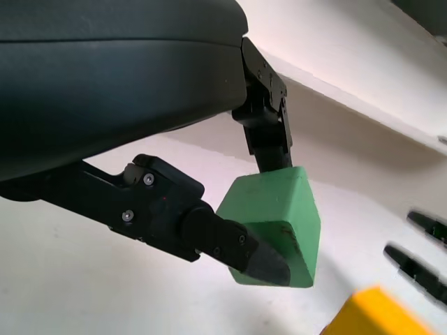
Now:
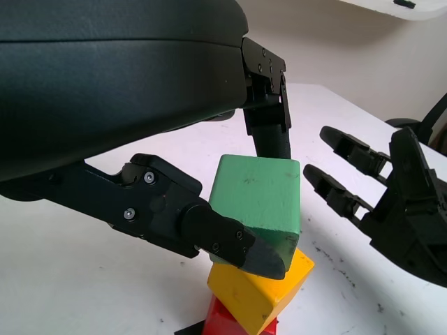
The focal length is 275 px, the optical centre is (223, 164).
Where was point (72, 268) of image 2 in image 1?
[160, 279]
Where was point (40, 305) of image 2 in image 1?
[135, 303]
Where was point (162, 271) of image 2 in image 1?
[238, 307]
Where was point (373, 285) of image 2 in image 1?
out of view
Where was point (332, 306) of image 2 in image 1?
out of view
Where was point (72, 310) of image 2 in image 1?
[162, 317]
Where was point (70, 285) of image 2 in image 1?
[159, 294]
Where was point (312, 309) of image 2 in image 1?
out of view
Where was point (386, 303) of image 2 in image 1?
out of view
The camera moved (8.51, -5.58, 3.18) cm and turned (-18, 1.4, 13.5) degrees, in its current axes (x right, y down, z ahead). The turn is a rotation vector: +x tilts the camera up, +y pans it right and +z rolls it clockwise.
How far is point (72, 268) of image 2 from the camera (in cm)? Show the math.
In image 1: (160, 279)
Lens distortion: small
Without the rotation = (160, 279) rotated by (18, -1.4, -13.5) degrees = (175, 199)
Shift in x = 175 - 72 = 103 px
Pixels from centre = 175 - 223 = -48 px
Depth = (focal length * move right - pixels from centre * move ahead) / shift = (275 * 8.51 - (-48) * 3.18) / 103 = (2340.25 - (-152.64)) / 103 = 2492.89 / 103 = 24.2 cm
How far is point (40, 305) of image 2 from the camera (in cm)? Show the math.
In image 1: (135, 303)
Lens distortion: small
Without the rotation = (135, 303) rotated by (18, -1.4, -13.5) degrees = (159, 223)
Shift in x = 159 - 40 = 119 px
Pixels from centre = 159 - 223 = -64 px
Depth = (focal length * move right - pixels from centre * move ahead) / shift = (275 * 8.51 - (-64) * 3.18) / 119 = (2340.25 - (-203.52)) / 119 = 2543.77 / 119 = 21.4 cm
